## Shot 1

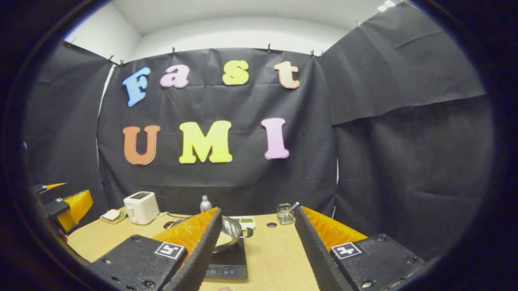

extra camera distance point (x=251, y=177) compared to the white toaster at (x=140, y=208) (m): 0.43
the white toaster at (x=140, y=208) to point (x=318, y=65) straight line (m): 1.68
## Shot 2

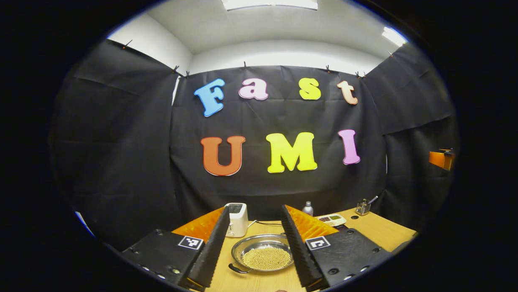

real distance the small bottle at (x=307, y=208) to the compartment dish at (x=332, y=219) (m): 0.24
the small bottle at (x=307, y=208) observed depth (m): 0.55
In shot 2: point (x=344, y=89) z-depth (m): 0.95
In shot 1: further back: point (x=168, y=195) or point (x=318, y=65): point (x=318, y=65)
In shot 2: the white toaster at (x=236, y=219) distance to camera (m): 0.50
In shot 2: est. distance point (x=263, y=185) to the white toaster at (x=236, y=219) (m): 0.38
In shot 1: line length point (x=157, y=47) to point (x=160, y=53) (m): 0.11
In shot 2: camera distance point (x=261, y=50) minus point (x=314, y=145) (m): 0.18
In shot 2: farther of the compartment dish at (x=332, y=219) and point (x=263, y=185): point (x=263, y=185)
